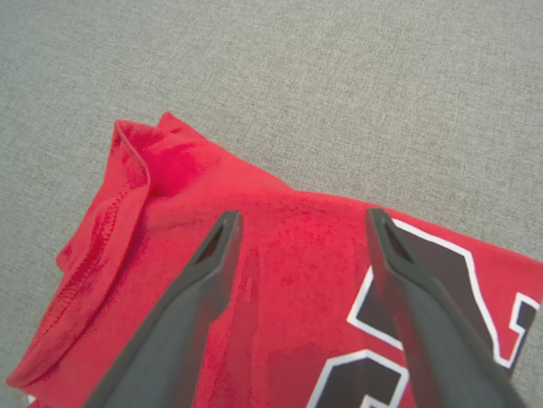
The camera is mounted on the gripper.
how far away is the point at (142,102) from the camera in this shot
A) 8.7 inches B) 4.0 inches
A)
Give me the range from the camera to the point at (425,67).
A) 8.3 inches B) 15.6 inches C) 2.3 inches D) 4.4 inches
A)
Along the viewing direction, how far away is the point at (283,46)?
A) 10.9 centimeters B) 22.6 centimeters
B)
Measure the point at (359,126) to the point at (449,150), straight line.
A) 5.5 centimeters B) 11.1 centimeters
A)
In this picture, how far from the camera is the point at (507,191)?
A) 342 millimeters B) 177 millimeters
B)
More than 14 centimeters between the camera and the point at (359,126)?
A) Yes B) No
A)
